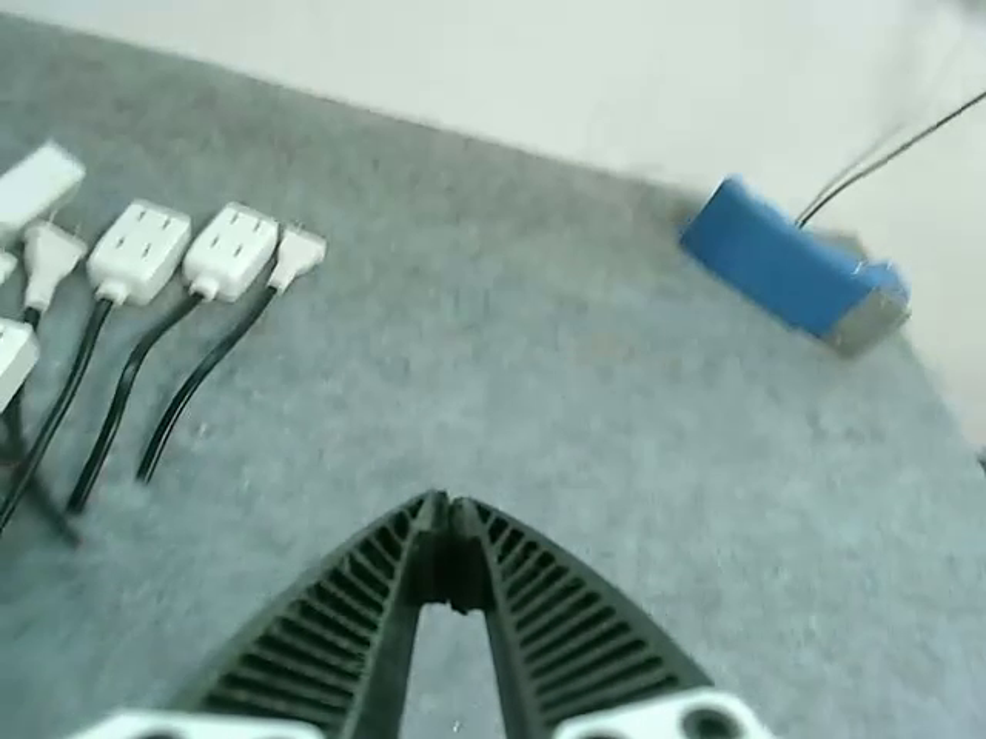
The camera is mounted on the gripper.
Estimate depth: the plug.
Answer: Approx. 367 millimetres
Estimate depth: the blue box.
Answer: Approx. 480 millimetres
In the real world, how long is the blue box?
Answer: Approx. 156 millimetres
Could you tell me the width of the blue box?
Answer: Approx. 60 millimetres
